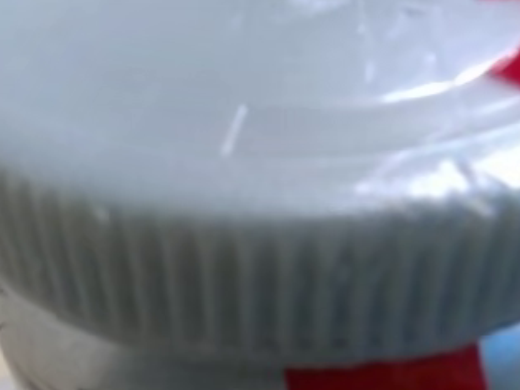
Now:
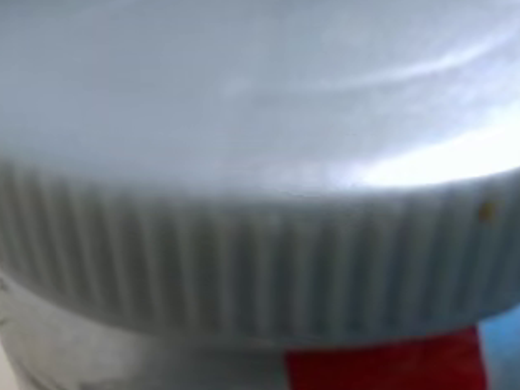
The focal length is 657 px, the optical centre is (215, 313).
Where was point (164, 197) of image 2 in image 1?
moved
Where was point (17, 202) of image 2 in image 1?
on the gripper
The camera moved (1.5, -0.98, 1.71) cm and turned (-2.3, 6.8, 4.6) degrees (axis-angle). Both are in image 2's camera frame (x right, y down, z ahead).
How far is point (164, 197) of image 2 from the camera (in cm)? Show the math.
In image 1: it moved, so can't triangulate
Depth by eye ≈ 4.5 cm
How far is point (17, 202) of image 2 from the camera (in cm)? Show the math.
In image 1: it moves with the camera, so can't triangulate
Depth by eye ≈ 4.9 cm
